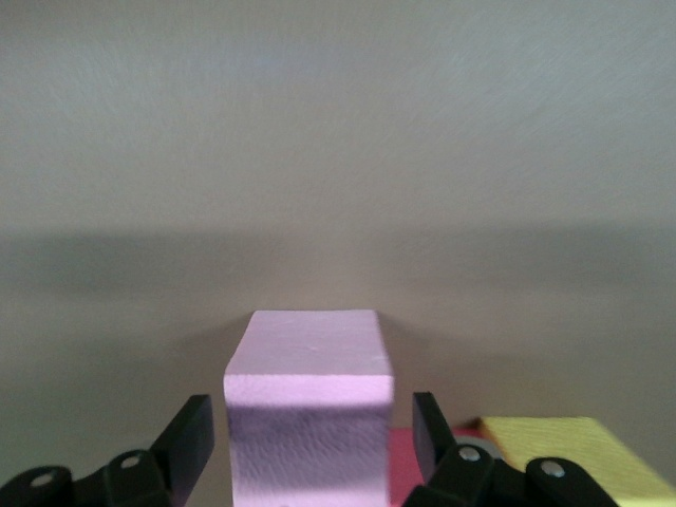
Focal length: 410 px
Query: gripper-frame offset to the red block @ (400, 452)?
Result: Right 4.1 centimetres; down 4.3 centimetres; forward 3.3 centimetres
